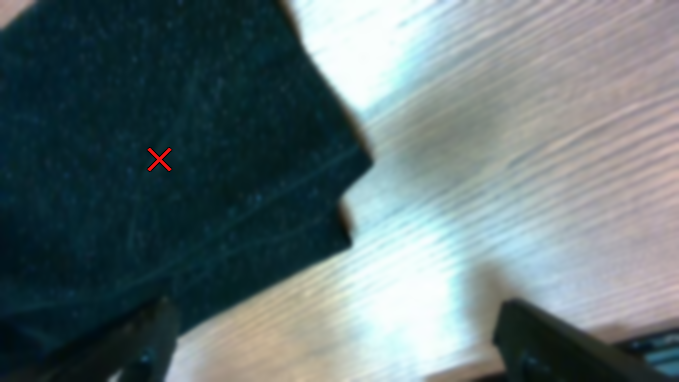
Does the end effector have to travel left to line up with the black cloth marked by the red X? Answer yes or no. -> Yes.
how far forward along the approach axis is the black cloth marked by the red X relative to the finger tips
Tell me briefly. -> Approx. 0.234 m.
